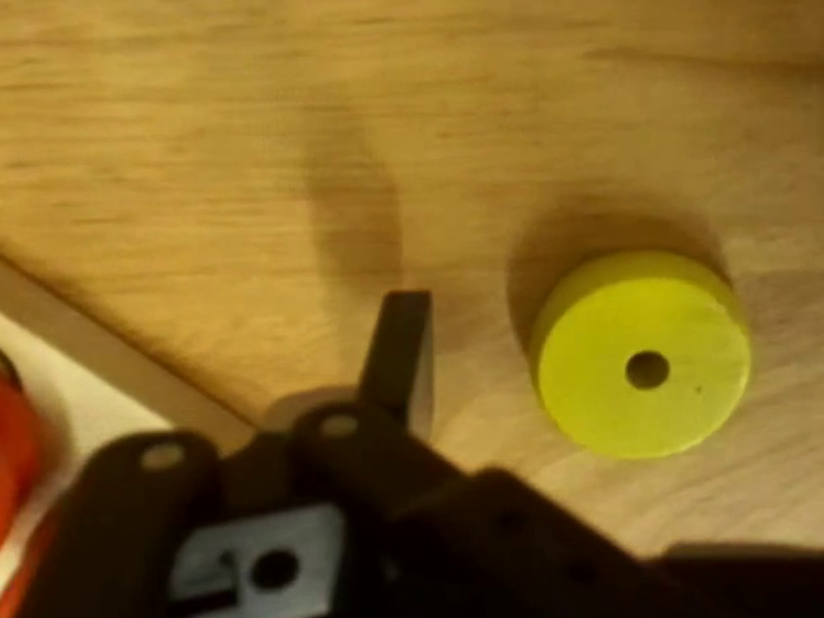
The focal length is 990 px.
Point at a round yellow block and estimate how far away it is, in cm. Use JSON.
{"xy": [613, 388], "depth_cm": 16.2}
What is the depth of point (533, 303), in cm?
16.9
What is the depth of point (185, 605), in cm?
9.4
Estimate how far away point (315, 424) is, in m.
0.114
